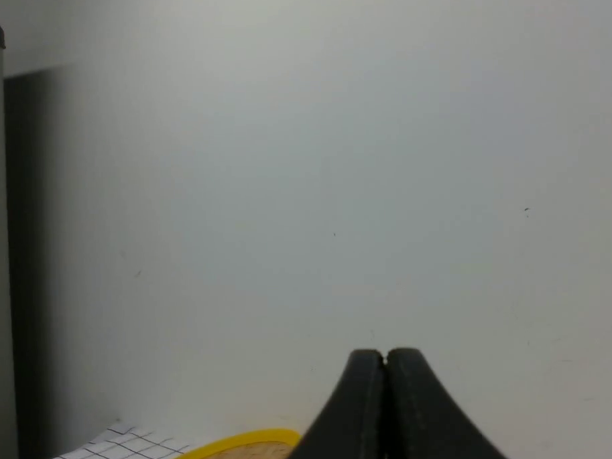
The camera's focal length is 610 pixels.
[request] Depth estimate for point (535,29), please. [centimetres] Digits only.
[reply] 61.7
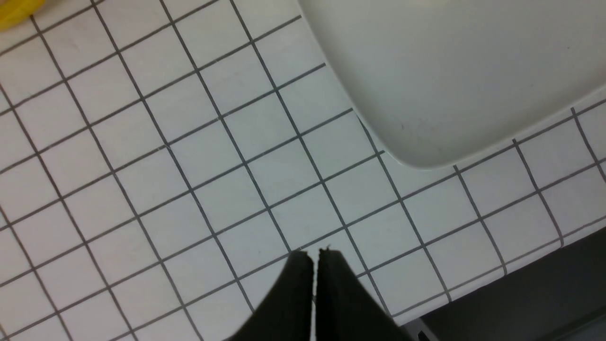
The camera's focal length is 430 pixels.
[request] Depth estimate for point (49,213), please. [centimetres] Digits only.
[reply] 33.6
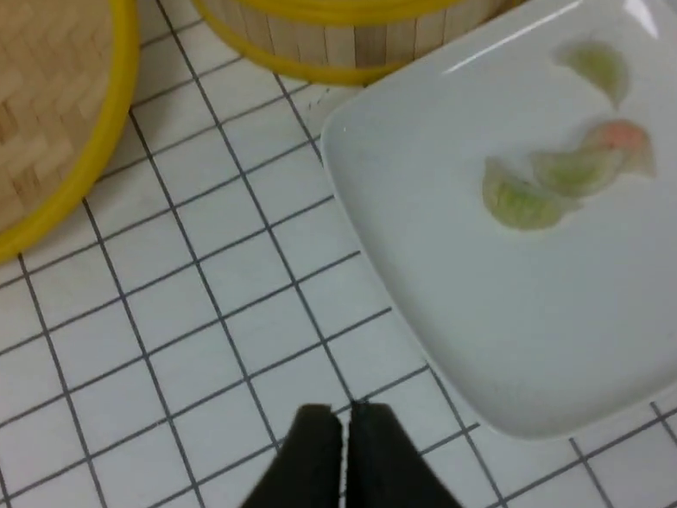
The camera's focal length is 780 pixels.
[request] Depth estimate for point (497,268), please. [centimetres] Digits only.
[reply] 44.6
